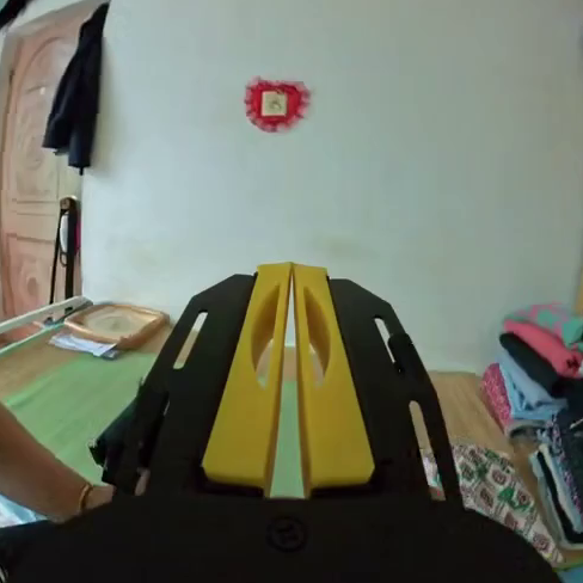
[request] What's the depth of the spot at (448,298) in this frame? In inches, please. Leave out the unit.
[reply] 78.6
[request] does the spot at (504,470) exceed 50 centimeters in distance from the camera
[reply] yes
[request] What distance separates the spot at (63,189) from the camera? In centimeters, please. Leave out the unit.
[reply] 257.3
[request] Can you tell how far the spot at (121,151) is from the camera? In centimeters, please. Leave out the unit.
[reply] 219.1
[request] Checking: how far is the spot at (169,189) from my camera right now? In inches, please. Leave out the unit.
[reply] 86.4
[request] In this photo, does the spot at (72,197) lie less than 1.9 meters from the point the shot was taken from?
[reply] no
